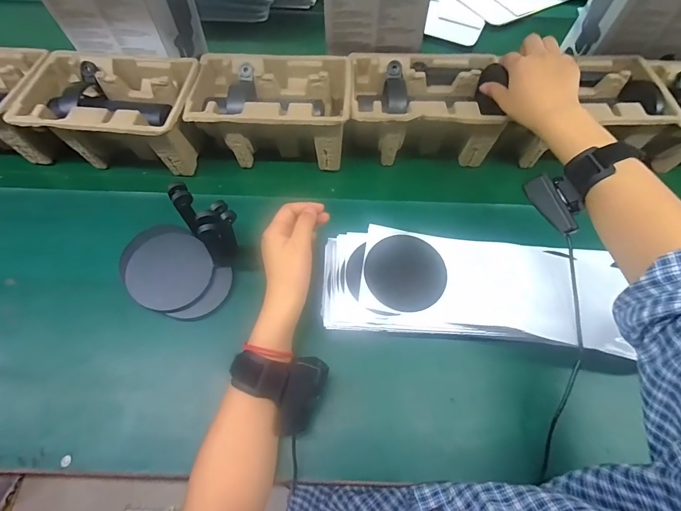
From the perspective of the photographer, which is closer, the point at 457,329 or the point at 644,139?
the point at 457,329

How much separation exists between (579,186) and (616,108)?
21.7 cm

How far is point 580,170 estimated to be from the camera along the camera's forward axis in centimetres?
34.9

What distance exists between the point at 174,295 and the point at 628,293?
0.465 m

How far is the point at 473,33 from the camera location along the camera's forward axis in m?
0.706

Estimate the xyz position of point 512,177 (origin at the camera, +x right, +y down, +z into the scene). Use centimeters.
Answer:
(28.1, -12.9, 56.5)

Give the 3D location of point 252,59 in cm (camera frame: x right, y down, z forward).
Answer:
(-13.2, -29.5, 50.3)

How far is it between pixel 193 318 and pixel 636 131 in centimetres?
63.6

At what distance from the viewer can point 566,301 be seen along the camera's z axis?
38.3 centimetres

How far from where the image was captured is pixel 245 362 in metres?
0.335

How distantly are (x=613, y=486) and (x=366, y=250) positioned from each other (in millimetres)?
296

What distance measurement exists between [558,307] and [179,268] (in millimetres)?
441

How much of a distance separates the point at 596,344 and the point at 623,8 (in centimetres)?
49.4

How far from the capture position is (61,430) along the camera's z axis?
0.385 metres

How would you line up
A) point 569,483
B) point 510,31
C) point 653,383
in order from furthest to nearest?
point 510,31
point 569,483
point 653,383

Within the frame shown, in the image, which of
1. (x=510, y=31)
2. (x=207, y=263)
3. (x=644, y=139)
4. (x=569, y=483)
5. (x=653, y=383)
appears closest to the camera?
(x=653, y=383)

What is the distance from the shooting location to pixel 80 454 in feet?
1.235

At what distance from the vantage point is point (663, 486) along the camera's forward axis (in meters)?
0.248

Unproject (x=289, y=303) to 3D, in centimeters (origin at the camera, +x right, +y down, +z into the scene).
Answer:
(-5.0, 4.7, 34.6)

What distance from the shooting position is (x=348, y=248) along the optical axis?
1.389ft

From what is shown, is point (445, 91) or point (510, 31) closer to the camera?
point (445, 91)

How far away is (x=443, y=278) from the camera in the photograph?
411 millimetres

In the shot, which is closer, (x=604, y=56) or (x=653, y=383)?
(x=653, y=383)
